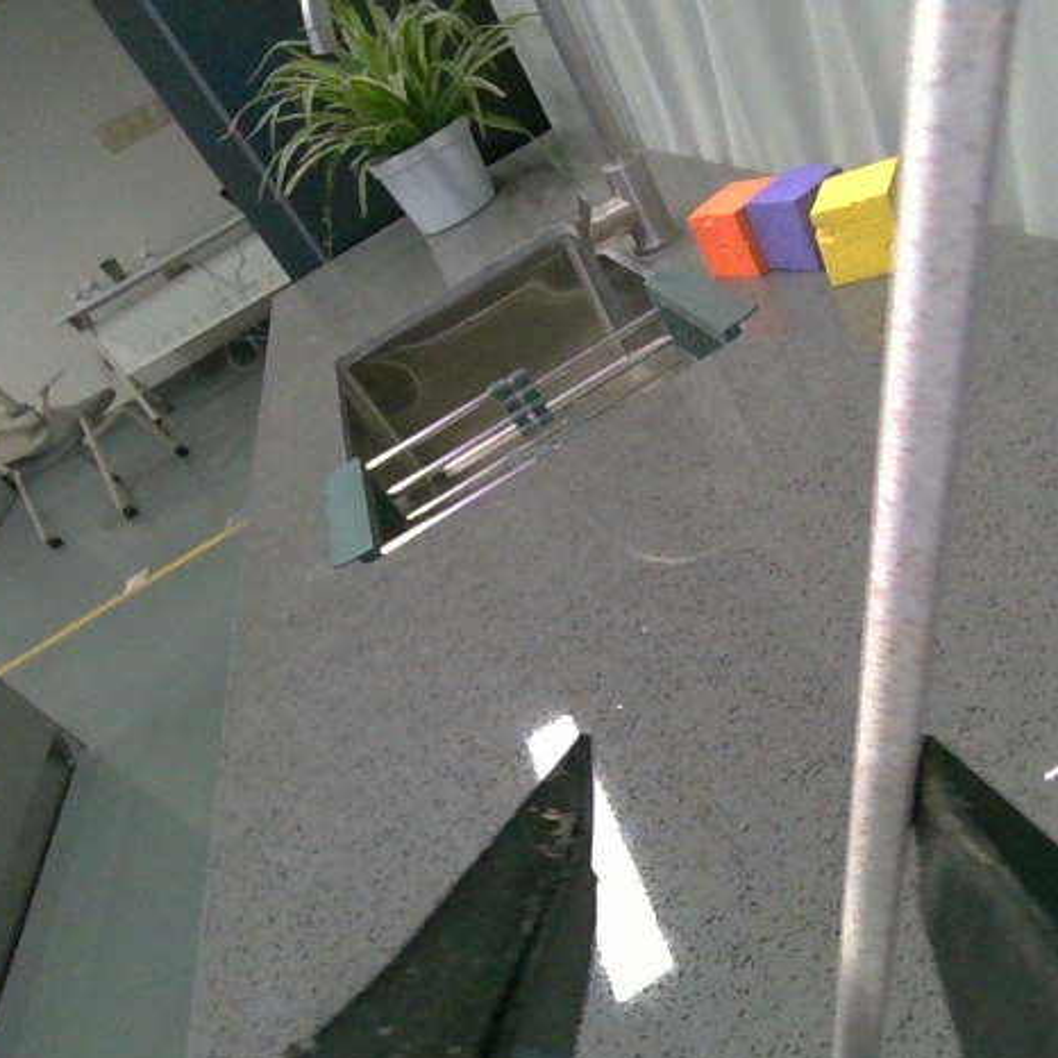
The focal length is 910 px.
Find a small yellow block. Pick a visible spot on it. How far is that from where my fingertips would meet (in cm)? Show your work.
Where the fingertips would meet: at (732, 758), depth ~ 10.0 cm
Small yellow block: at (850, 214), depth ~ 63.7 cm
Forward = object depth - fingertip depth = 63.7 - 10.0 = 53.7 cm
Right of the fingertips ~ 12.5 cm
Down from the fingertips ~ -26.4 cm
Straight-line distance = sqrt(forward**2 + right**2 + down**2) = sqrt(53.7**2 + 12.5**2 + (-26.4)**2) = 61.1 cm
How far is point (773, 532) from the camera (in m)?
0.486
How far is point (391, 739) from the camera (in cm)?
49.9
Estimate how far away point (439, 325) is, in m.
1.158
